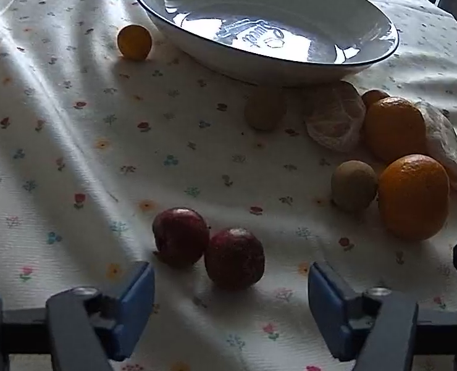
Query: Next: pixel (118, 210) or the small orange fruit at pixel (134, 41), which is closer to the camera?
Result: pixel (118, 210)
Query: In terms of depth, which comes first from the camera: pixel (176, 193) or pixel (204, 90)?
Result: pixel (176, 193)
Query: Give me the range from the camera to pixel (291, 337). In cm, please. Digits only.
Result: 18.1
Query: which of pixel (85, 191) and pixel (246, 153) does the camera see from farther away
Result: pixel (246, 153)
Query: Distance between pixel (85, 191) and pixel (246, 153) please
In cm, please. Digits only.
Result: 9.5
